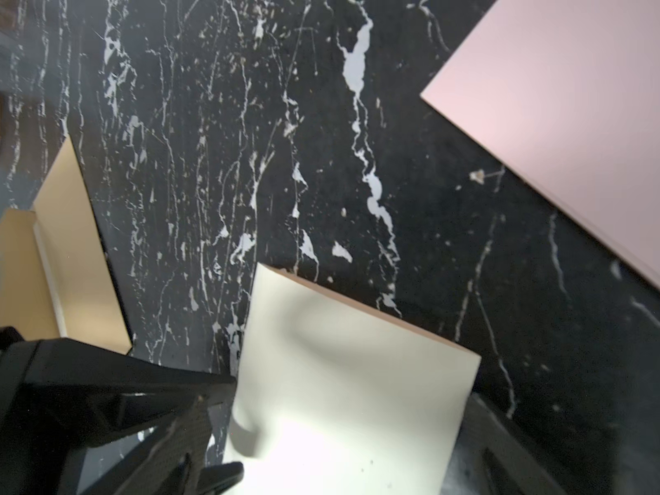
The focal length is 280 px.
### nearest to the jaws — the pink envelope at 598,93 or the paper at 353,387? Tell me briefly.
The paper, it's closer.

